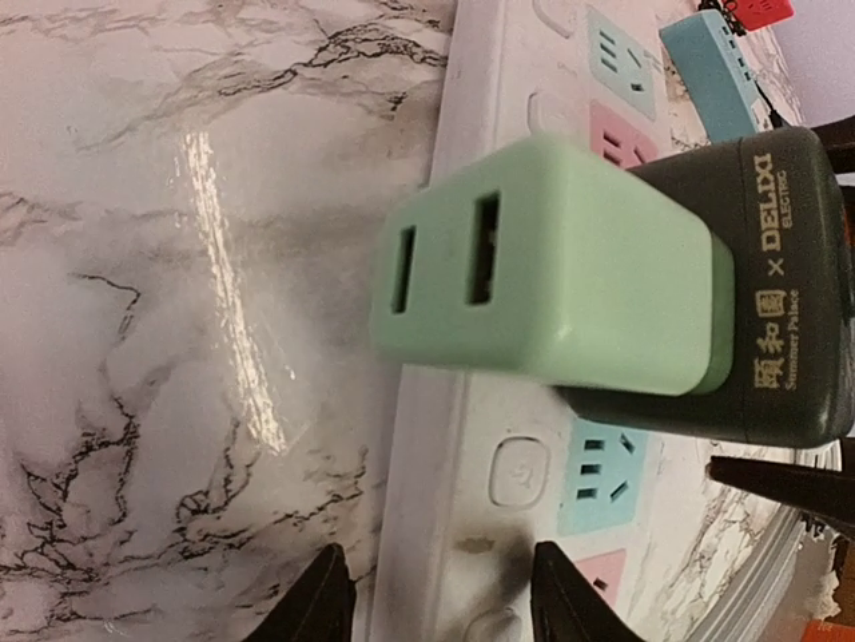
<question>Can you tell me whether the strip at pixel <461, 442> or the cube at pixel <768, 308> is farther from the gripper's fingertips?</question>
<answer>the cube</answer>
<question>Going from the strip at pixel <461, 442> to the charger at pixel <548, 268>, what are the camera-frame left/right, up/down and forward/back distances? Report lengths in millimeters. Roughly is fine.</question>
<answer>right: 5 mm, up: 27 mm and back: 46 mm</answer>
